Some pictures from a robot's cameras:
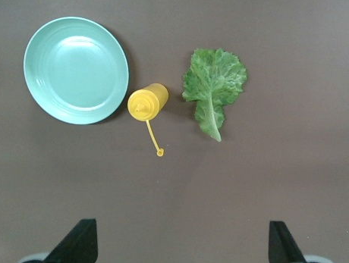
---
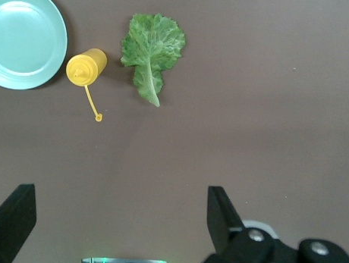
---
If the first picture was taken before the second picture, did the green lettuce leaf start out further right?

Yes.

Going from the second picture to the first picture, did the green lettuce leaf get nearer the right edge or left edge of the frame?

Right edge.

